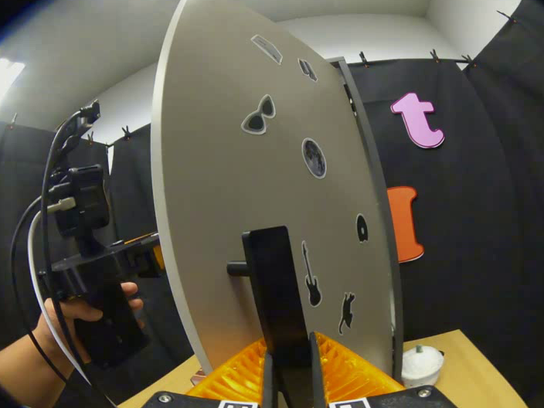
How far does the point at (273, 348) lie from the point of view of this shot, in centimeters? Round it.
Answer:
About 10 centimeters
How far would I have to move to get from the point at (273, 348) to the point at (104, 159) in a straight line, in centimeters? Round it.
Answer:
About 121 centimeters
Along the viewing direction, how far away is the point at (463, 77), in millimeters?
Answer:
About 808 millimeters
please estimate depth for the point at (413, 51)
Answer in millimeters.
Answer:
About 1005 millimeters
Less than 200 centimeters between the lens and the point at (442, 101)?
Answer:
Yep
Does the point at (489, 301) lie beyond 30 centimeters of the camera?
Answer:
Yep
